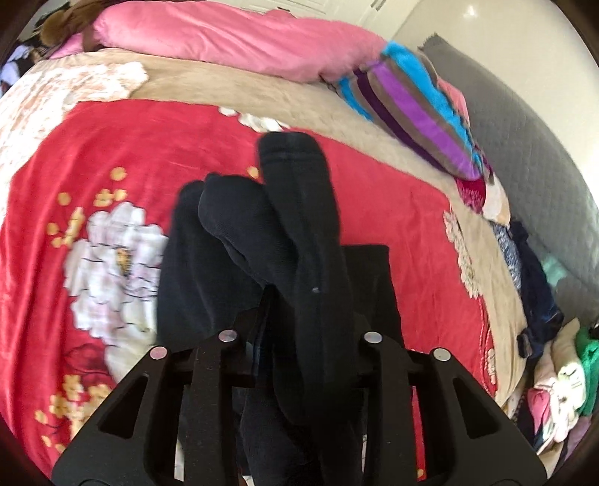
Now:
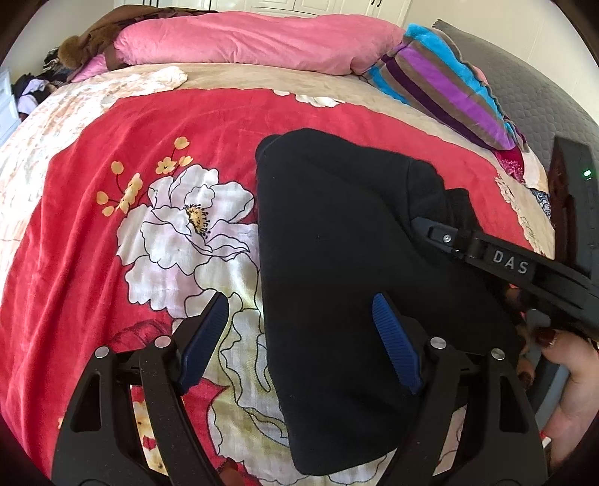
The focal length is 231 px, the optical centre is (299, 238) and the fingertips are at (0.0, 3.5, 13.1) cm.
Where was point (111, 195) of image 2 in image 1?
[59, 226]
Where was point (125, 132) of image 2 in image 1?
[73, 158]
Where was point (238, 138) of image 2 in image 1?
[168, 172]
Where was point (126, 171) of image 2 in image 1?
[72, 201]
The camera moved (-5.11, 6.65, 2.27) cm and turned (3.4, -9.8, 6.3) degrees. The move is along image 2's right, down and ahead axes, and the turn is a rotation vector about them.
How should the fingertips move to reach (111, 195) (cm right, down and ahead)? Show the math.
Match in image 1: (59, 226)
Lens distortion: too large to triangulate
Depth ≈ 16.7 cm
Right of the camera ≈ -18.3 cm
Down from the camera ≈ -4.2 cm
Offset = (right, down, depth) − fingertips = (-18.3, -4.2, 16.7) − (0.0, 3.5, 13.1) = (-18.3, -7.7, 3.6) cm
If I closed now, would that point be between the fingertips? no
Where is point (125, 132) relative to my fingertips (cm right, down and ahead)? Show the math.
Match in image 1: (73, 158)
Lens distortion: too large to triangulate
Depth ≈ 19.4 cm
Right of the camera ≈ -20.6 cm
Down from the camera ≈ -12.5 cm
Offset = (right, down, depth) − fingertips = (-20.6, -12.5, 19.4) − (0.0, 3.5, 13.1) = (-20.6, -16.0, 6.3) cm
If I closed now, would that point be between the fingertips? no
